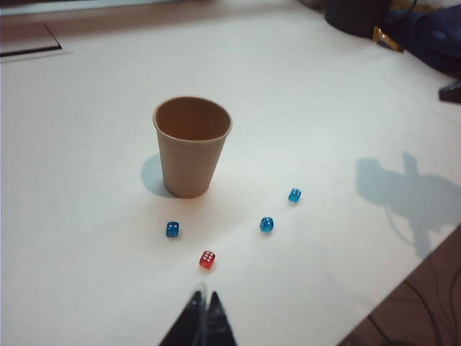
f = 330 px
Query: Before I go further, how long is the cup at pixel column 192, row 125?
Result: 4.1 inches
